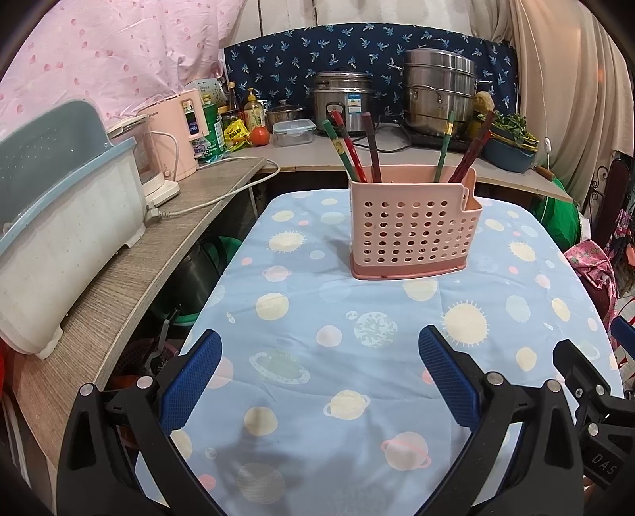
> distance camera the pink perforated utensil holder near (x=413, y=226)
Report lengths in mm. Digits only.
283
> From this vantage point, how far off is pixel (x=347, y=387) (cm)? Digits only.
22.5
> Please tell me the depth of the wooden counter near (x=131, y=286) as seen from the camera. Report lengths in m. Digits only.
0.270
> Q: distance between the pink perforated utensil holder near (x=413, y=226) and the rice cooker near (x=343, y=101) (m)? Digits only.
0.678
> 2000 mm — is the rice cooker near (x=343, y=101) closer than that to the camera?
Yes
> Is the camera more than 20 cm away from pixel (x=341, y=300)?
Yes
